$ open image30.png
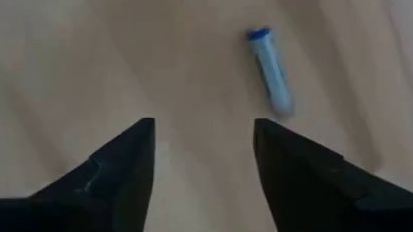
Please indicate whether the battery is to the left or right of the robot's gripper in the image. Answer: Right
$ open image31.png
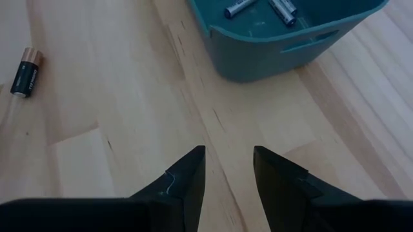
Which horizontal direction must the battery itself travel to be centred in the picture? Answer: Right
